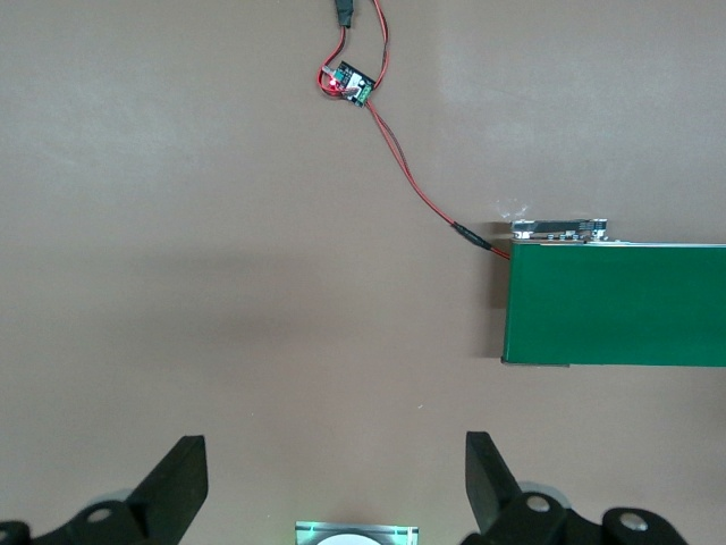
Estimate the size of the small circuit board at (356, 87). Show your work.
Real size ≈ 4.8 cm
Edge pixels: (335, 73), (368, 95)
Size in pixels = √((368 - 335)² + (95 - 73)²) = 40 px
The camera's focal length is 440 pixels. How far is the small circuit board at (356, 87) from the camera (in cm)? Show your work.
Depth = focal length × real size / size in pixels = 440 × 4.8 / 40 = 52.8 cm
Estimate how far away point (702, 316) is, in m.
0.52
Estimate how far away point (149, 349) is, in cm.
64.0
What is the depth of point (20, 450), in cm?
68.9
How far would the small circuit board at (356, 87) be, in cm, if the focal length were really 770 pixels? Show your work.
Depth = focal length × real size / size in pixels = 770 × 4.8 / 40 = 92.4 cm
